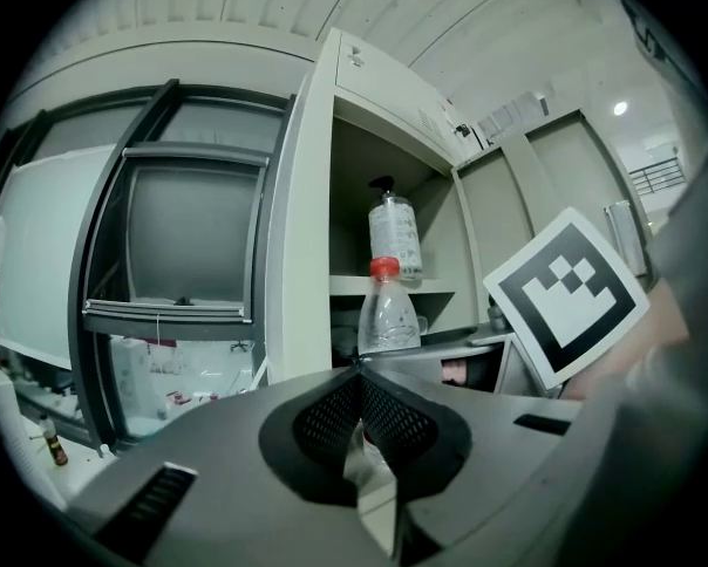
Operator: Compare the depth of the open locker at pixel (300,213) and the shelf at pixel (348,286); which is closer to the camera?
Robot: The open locker.
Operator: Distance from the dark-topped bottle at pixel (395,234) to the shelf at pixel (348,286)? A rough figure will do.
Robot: About 96 mm.
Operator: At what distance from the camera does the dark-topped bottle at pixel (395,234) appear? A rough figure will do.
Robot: About 221 mm.
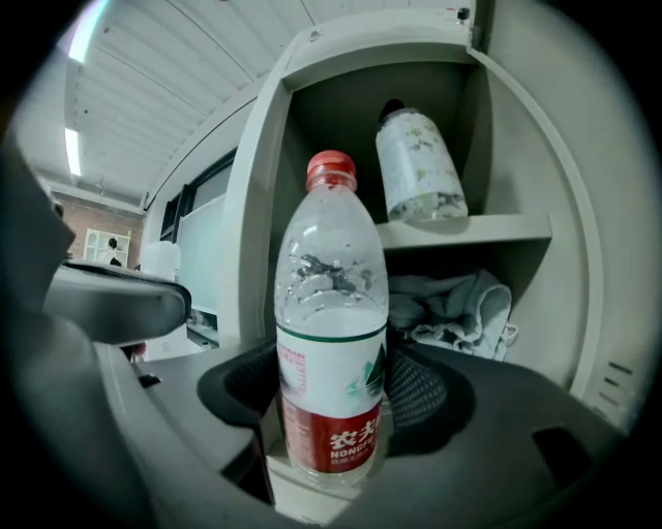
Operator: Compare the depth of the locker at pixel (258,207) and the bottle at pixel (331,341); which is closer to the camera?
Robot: The bottle.
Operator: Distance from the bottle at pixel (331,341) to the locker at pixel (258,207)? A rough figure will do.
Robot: About 109 mm.
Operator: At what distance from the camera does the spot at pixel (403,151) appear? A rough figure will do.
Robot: About 108 mm.
